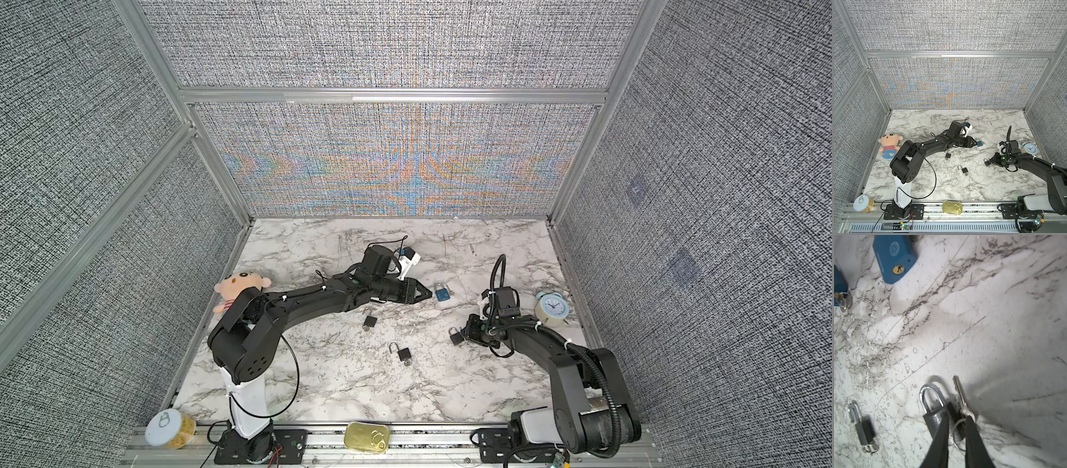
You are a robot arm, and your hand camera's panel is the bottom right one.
Prompt: From the wrist camera's point of view, how high or low is the flat silver key @ [960, 392] relative to the gripper's aim?
Response: Up 0.009 m

Prompt: Does the small dark grey padlock @ [936, 417] sit on the left-hand side of the gripper in this picture? Answer yes or no.
Response: Yes

Prompt: What lateral offset separates the flat silver key @ [960, 392] from the gripper's fingertips?
Response: Right 0.003 m

Prompt: Compute the distance along the gripper's forward axis from the finger tips to the small dark grey padlock @ [936, 417].
Response: 0.012 m

Prompt: Robot self-check: advance 0.04 m in gripper direction; still short of the flat silver key @ [960, 392]? Answer yes or no.
Response: No

